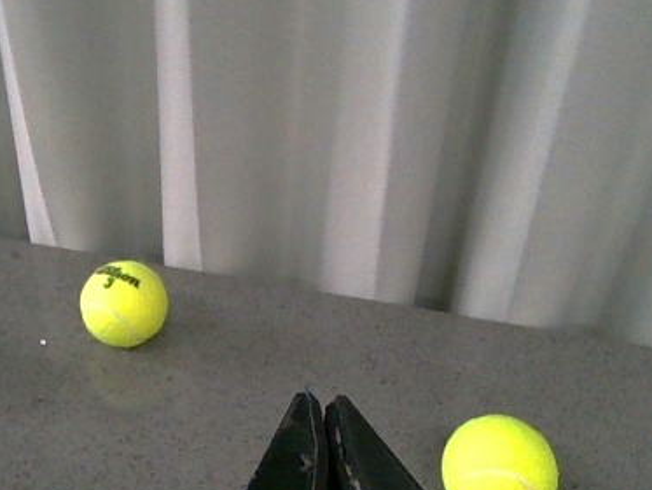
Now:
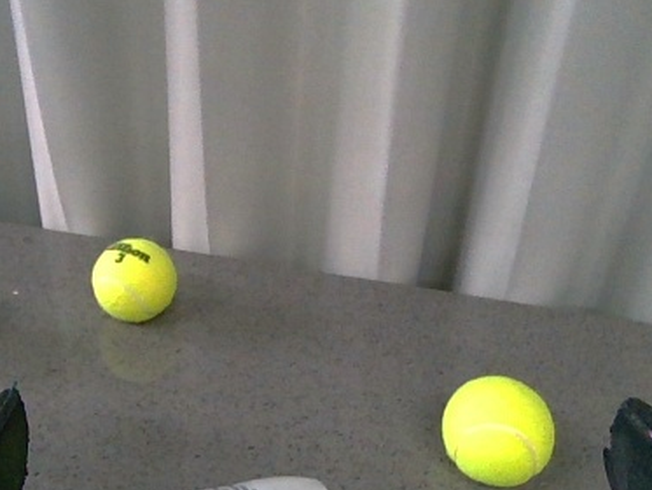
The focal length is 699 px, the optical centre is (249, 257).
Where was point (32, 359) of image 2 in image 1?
[18, 387]
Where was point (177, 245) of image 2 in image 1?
[168, 262]
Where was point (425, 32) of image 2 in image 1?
[427, 50]
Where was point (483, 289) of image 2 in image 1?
[483, 310]
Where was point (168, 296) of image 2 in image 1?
[159, 321]
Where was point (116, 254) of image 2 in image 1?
[105, 279]
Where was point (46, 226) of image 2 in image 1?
[33, 240]
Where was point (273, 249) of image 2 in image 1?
[267, 265]
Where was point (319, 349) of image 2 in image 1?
[314, 376]
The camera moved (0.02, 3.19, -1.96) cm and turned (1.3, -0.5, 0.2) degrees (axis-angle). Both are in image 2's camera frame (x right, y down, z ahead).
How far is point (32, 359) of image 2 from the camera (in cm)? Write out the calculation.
In image 1: (18, 387)
Lens distortion: small
Corrected for the turn = (18, 387) rotated by (-1.3, 0.5, -0.2) degrees = (24, 404)
Disparity in y = 404 - 359 = 45 px
Pixels from centre = 404 - 257 = 147 px
Depth = (focal length · move down - pixels from centre · move ahead) / disparity = (699 · 3.19 - 147 · (-1.96)) / 45 = (2229.81 - (-288.12)) / 45 = 2517.93 / 45 = 56.0 cm
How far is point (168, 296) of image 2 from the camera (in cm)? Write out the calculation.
In image 1: (159, 321)
Lens distortion: small
Corrected for the turn = (159, 321) rotated by (-1.3, 0.5, -0.2) degrees = (165, 337)
Disparity in y = 337 - 296 = 41 px
Pixels from centre = 337 - 257 = 80 px
Depth = (focal length · move down - pixels from centre · move ahead) / disparity = (699 · 3.19 - 80 · (-1.96)) / 41 = (2229.81 - (-156.8)) / 41 = 2386.61 / 41 = 58.2 cm
